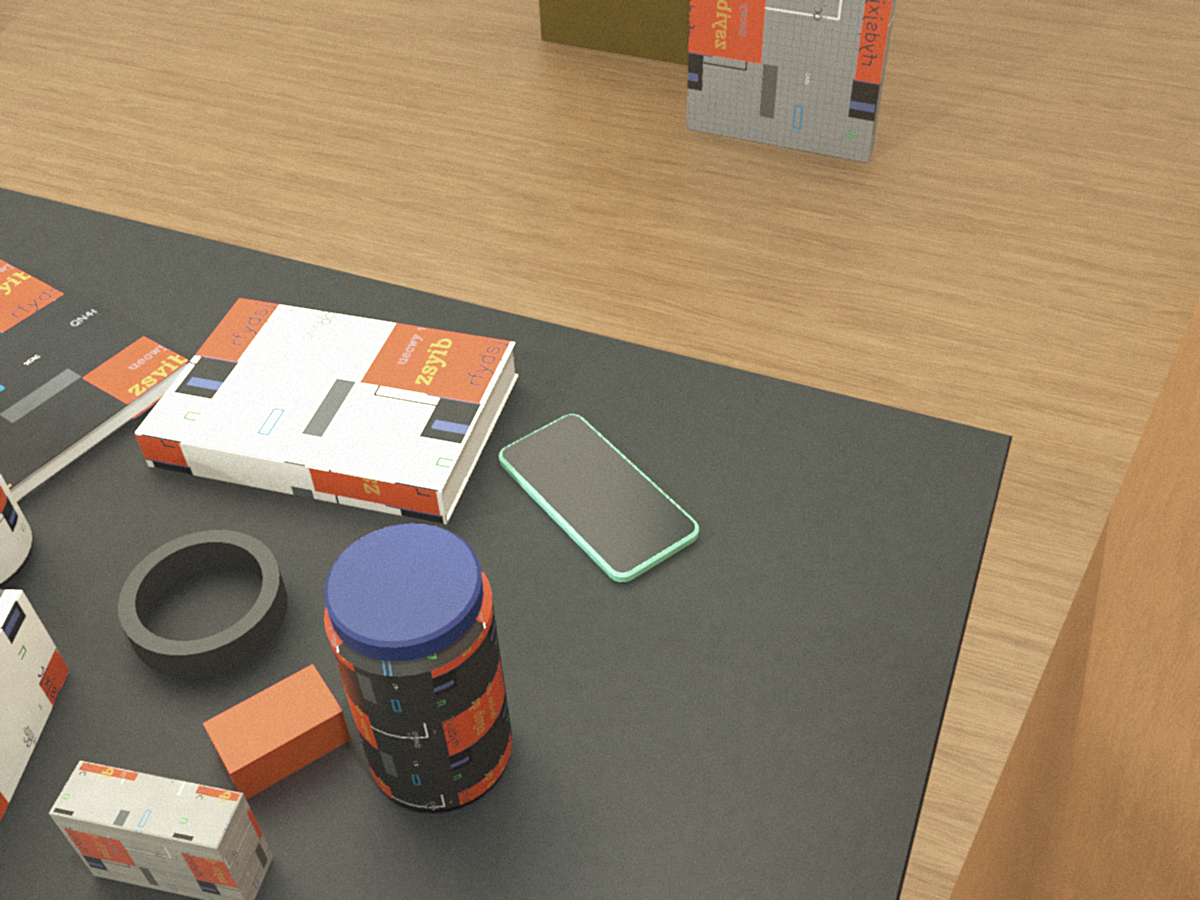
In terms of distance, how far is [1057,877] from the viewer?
653 millimetres

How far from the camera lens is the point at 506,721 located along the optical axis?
63.6cm

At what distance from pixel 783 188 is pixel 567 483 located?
6.155 ft

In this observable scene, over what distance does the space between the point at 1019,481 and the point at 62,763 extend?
1593 mm

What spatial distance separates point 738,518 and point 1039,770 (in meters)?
0.298

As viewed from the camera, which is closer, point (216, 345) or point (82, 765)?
point (82, 765)

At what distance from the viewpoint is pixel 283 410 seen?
2.687 feet

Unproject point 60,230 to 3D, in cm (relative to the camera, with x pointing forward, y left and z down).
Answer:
(103.7, 47.1, -19.2)

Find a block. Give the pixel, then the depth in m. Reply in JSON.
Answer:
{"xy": [278, 731], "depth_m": 0.643}

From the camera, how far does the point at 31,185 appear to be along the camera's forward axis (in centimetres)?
261.9

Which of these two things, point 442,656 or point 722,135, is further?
point 722,135

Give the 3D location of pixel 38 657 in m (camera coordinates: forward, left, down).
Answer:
(0.674, 0.319, 0.118)

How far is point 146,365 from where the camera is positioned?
883 mm

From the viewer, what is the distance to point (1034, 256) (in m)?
2.340

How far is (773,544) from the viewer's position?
2.509 feet

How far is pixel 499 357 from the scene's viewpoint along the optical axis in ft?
2.797

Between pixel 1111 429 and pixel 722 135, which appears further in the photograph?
pixel 722 135

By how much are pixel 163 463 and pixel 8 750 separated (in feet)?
0.770
